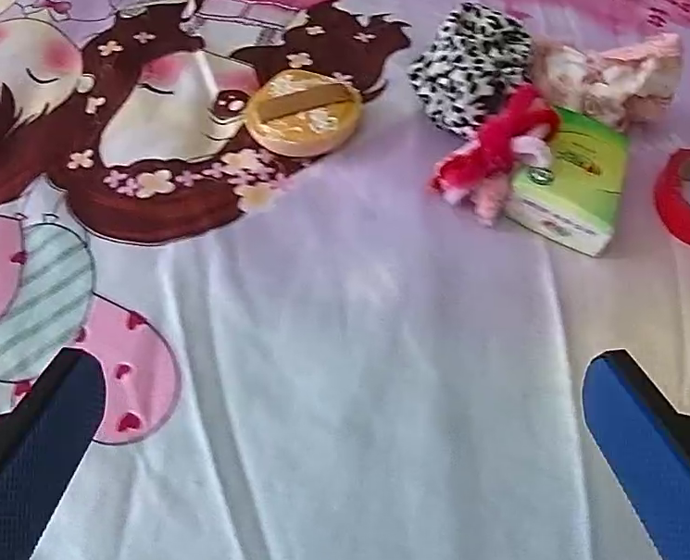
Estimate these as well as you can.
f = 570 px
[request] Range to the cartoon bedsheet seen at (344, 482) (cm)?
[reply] Its depth is about 17.9 cm.
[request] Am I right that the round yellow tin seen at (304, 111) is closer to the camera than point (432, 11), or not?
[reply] yes
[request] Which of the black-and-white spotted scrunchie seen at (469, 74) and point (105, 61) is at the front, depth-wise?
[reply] The black-and-white spotted scrunchie seen at (469, 74) is closer to the camera.
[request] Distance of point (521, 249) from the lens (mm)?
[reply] Point (521, 249) sits about 228 mm away.
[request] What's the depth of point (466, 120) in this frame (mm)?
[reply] Maybe 227 mm.
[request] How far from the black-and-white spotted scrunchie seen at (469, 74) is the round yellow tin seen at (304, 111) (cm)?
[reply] My estimate is 7.4 cm.
